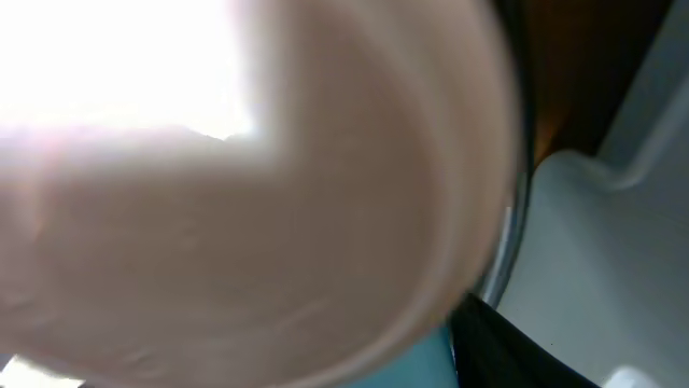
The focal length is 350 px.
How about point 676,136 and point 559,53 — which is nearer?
point 676,136

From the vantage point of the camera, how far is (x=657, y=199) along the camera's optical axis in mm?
84

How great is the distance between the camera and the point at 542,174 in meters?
0.12

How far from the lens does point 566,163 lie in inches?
4.50

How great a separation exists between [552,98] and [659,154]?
0.117 ft

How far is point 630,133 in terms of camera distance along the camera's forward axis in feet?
0.33

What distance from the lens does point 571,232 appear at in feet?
0.36

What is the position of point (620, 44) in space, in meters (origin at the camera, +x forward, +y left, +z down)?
(0.105, -0.085, -0.045)

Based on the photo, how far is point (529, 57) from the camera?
4.18 inches

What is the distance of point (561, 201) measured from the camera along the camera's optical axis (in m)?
0.11

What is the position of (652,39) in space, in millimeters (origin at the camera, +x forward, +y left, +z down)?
(104, -94, -46)

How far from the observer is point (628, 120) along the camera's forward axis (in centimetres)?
10.7

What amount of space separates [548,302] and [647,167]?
53mm

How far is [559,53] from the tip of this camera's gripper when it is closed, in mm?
102

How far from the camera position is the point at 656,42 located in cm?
10.4

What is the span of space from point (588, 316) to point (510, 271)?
0.120ft

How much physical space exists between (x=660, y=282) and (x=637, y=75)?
2.57 inches

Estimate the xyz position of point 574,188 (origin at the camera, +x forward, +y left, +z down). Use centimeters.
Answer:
(10.9, -7.3, -0.1)

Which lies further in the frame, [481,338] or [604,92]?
[604,92]

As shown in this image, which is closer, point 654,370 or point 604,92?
point 654,370

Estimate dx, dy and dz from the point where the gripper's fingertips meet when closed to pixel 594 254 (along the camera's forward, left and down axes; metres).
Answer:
(0.006, -0.074, -0.017)

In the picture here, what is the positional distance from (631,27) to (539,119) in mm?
34

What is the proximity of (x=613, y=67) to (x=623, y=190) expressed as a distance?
0.04 meters
